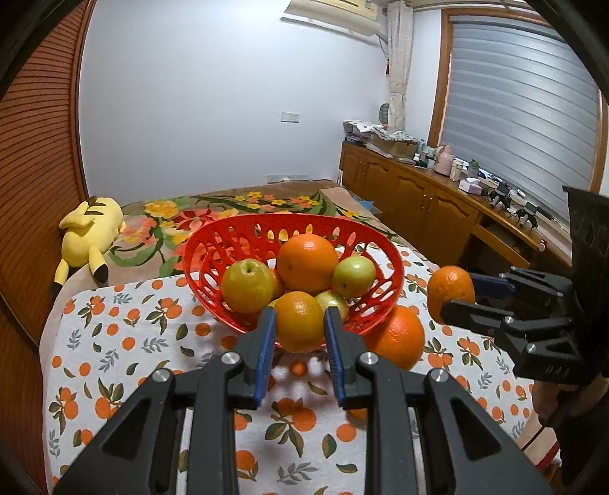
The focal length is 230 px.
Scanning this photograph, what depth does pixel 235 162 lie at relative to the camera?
1941 millimetres

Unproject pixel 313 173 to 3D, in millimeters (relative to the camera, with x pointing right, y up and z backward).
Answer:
(104, 824, -2321)

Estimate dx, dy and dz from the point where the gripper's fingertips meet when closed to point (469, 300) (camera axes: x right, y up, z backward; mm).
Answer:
(119, 1, -2)

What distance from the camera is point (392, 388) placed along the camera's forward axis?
0.206 ft

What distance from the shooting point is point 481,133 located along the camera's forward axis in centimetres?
124.9

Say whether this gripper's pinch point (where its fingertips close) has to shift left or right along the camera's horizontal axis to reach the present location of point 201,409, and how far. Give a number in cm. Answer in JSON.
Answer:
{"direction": "left", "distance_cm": 3.0}

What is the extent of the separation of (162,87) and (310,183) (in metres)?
1.47

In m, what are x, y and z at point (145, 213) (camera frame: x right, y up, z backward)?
(-0.831, 0.211, -1.018)

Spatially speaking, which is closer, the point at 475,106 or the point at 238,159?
the point at 475,106

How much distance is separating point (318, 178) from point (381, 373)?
245.7 cm

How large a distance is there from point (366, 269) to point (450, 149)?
1.76 meters

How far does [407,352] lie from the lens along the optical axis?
20.1cm

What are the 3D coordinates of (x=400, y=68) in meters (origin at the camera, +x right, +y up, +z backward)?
(0.910, 1.714, -1.523)

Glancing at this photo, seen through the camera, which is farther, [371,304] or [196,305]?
[196,305]

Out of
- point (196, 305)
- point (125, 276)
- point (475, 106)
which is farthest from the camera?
point (475, 106)

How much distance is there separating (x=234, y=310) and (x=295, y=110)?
2.12 m

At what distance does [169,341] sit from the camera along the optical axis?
0.794 feet

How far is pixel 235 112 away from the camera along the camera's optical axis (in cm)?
167.6

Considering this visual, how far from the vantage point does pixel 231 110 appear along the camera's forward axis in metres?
1.65

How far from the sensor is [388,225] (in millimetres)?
1852

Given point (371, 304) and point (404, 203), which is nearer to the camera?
point (371, 304)

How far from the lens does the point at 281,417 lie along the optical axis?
0.631 ft

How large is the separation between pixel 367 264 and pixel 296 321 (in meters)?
0.17

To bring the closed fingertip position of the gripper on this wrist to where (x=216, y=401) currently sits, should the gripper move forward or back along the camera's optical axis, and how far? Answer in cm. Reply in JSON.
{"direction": "back", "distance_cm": 7.3}

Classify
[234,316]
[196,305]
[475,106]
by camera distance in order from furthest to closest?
[475,106] → [196,305] → [234,316]

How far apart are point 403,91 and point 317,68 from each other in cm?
82.9

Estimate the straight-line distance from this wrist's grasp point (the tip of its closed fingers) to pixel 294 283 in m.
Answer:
0.16
